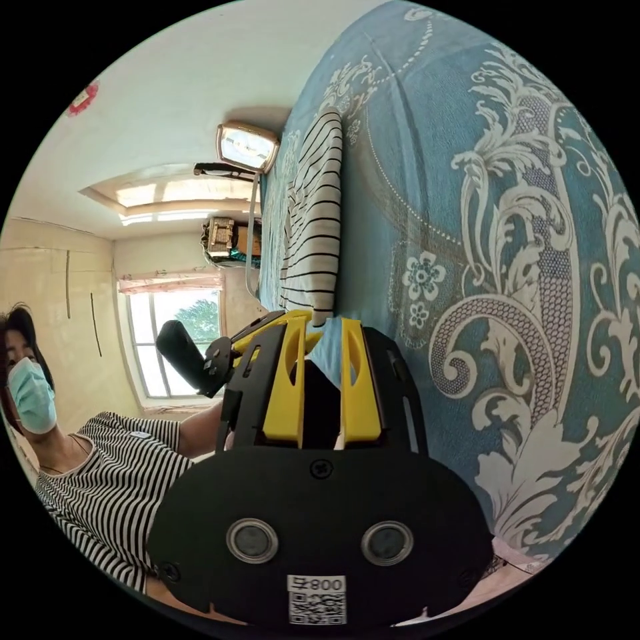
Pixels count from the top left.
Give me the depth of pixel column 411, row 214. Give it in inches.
5.7 inches
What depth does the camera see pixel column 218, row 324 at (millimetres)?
3605 millimetres
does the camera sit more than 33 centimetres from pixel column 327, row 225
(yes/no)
no
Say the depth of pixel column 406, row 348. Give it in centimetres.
15.9 centimetres
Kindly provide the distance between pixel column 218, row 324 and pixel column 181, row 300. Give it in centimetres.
95.8 centimetres
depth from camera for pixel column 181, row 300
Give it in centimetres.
318.8 centimetres
